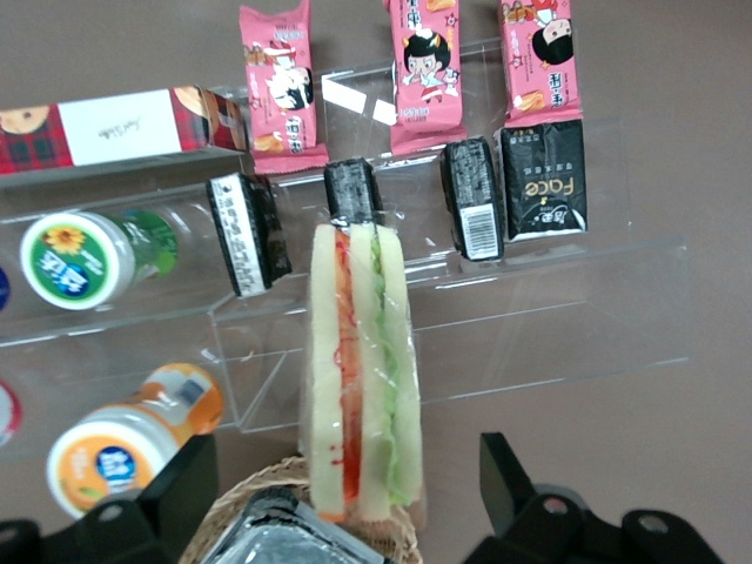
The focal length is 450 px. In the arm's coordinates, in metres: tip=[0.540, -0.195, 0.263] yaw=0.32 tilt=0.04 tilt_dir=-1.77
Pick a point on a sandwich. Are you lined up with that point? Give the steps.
Sandwich: at (358, 364)
Spot straight below the gripper: (362, 383)
Gap right in the picture ≈ -0.002 m
Gap up in the picture ≈ 0.007 m
Picture right, in the arm's axes = (cos(yaw), sin(yaw)) = (cos(0.32), sin(0.32)) = (0.949, 0.315)
Picture up, in the arm's axes = (-sin(yaw), cos(yaw)) = (-0.315, 0.949)
Move = gap right * picture right + gap up * picture up = -0.002 * (0.949, 0.315) + 0.007 * (-0.315, 0.949) = (-0.004, 0.006) m
Goal = tip + move = (0.540, -0.195) + (-0.004, 0.006) = (0.536, -0.189) m
Length of the move = sqrt((-0.004)^2 + 0.006^2) = 0.007 m
Lined up (within 0.02 m)? 0.007 < 0.02, so yes
